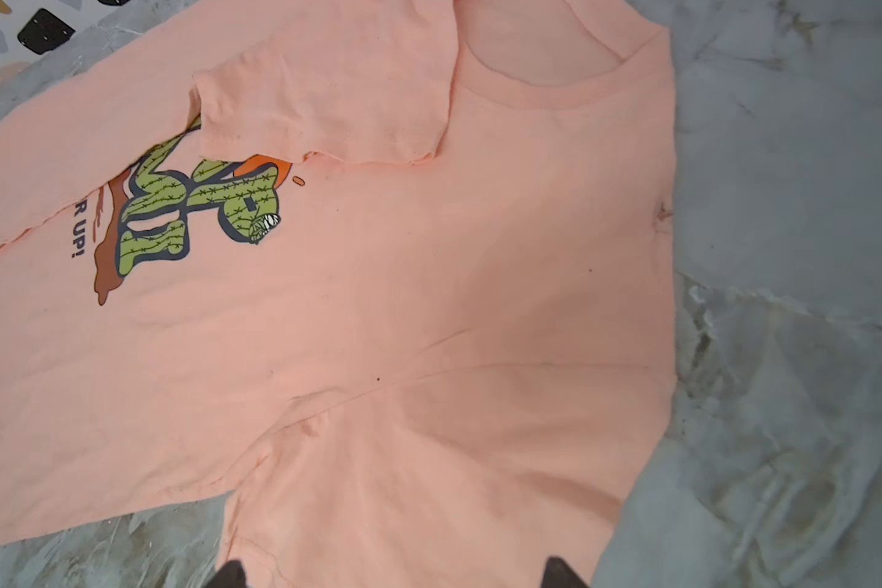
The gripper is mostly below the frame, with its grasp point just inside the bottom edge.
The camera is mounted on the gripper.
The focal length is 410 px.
To line up with the salmon t-shirt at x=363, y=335, the gripper must shift left.
As far as I can tell, the salmon t-shirt is 243mm from the camera.
